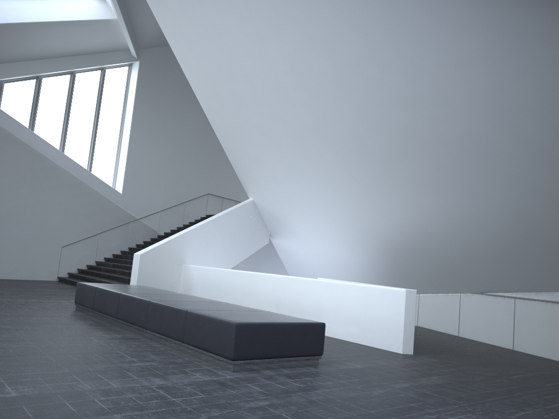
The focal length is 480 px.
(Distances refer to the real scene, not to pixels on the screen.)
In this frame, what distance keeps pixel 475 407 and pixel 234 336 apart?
2.69m

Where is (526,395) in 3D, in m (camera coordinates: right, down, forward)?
(2.97, 2.24, 5.82)

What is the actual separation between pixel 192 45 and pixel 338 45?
18.1 feet

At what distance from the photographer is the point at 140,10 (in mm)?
18277

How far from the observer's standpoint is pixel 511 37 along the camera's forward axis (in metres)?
6.44

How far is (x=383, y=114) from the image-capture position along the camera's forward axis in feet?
30.8

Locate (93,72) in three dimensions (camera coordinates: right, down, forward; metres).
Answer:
(-7.64, -5.60, 19.84)

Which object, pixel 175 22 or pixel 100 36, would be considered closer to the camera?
pixel 175 22

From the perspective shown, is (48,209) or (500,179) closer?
(500,179)

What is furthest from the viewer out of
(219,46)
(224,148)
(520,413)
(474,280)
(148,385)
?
(224,148)

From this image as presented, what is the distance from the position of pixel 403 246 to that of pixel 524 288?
10.4 feet

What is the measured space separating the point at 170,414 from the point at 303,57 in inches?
308

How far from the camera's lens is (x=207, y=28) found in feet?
38.9

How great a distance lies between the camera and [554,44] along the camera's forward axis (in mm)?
6099

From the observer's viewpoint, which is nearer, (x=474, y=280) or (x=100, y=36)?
(x=474, y=280)

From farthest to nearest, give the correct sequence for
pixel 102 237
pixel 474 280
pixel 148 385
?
pixel 102 237 > pixel 474 280 > pixel 148 385

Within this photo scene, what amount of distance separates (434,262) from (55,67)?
1499 cm

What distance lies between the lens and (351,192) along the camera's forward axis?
12450mm

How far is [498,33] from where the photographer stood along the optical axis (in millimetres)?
6530

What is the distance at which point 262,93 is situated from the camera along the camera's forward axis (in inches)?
478

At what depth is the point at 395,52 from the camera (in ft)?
26.5

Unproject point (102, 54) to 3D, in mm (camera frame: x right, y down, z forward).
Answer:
(-7121, -6263, 19521)

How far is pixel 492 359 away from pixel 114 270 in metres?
12.5
